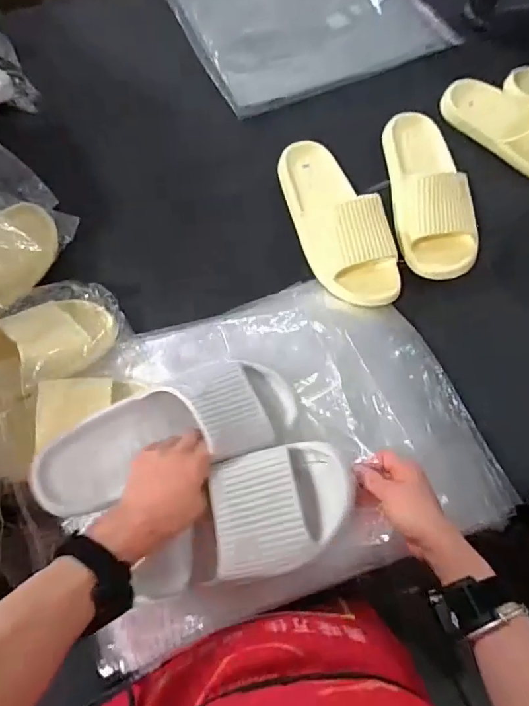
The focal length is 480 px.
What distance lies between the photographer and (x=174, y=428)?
50.0cm

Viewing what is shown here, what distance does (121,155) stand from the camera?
75.4cm

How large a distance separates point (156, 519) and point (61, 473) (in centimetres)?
12.4

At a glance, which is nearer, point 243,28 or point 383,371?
point 383,371

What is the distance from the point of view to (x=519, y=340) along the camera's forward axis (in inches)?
26.65

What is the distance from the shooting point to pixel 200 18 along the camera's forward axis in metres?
0.773

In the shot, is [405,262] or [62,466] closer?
[62,466]

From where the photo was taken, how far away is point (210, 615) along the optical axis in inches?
18.89

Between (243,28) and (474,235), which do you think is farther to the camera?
(243,28)

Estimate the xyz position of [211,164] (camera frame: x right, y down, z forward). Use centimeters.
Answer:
(-8.9, -31.4, 79.1)

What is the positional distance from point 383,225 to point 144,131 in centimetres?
41.9

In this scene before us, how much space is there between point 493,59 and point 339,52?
0.256 meters

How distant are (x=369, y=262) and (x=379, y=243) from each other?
27mm

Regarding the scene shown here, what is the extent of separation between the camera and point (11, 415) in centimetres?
47.9

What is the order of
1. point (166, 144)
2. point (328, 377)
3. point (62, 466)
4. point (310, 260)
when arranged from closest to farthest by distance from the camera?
point (62, 466), point (328, 377), point (310, 260), point (166, 144)

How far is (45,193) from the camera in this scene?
25.31 inches

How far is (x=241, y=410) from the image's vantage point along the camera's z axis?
0.502 m

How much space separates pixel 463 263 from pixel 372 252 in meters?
0.145

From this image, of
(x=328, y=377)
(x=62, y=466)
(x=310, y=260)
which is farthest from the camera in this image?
(x=310, y=260)

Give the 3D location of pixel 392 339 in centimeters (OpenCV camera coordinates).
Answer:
(15.5, -1.7, 59.1)

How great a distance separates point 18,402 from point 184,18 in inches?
26.63

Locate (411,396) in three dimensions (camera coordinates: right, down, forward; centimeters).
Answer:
(17.1, 5.0, 57.0)

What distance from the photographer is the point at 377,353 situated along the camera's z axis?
58.4cm
